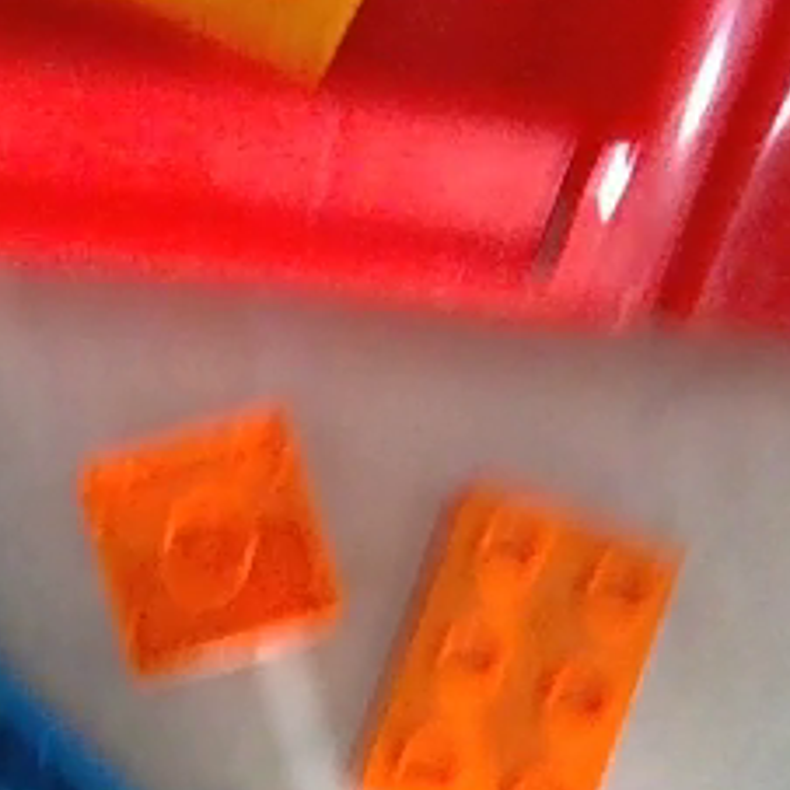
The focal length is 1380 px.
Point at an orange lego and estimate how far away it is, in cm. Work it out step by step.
Location: (519, 665)
Edge pixels: (406, 638), (624, 714)
Apparent size = sqrt((624 - 406)^2 + (714 - 638)^2) = 231 px
True size ≈ 3.1 cm
Distance = focal length * true size / apparent size = 1380 * 3.1 / 231 = 18.5 cm
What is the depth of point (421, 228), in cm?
17.5
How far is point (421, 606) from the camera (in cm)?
19.3
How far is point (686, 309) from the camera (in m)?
0.176
